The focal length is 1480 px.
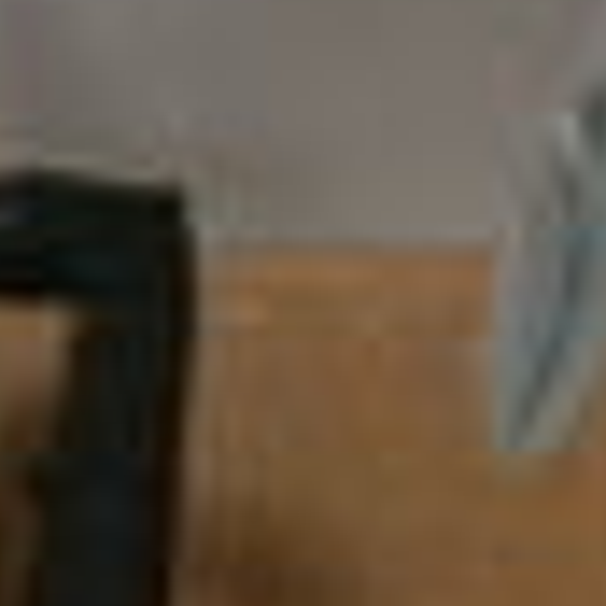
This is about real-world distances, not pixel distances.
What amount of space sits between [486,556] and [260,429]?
92mm

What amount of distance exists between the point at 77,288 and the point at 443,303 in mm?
244

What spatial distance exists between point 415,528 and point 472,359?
0.080 m

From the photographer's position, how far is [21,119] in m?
0.557

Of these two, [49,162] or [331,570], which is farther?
[49,162]

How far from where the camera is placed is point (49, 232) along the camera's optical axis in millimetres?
359

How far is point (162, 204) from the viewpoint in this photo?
360 mm

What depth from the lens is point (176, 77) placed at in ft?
1.783

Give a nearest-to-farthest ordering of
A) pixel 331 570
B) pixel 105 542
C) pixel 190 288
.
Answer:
pixel 105 542 → pixel 190 288 → pixel 331 570

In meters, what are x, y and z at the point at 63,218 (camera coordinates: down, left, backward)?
(-0.021, 0.058, -0.359)

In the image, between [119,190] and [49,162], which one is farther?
[49,162]

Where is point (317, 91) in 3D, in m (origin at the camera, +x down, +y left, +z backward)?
(-0.077, -0.005, -0.546)

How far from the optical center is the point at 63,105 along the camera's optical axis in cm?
55.2

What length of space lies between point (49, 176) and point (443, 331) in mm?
221

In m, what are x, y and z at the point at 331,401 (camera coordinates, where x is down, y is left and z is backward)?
(0.035, -0.010, -0.531)

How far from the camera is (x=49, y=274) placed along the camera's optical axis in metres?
0.360

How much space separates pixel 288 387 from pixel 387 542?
7.6 cm

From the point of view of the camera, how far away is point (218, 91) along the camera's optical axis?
1.794 ft

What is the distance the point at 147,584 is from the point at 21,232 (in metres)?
0.112

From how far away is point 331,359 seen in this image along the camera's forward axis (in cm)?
54.6

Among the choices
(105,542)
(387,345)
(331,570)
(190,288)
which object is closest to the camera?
(105,542)

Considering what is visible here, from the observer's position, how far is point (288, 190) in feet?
1.882
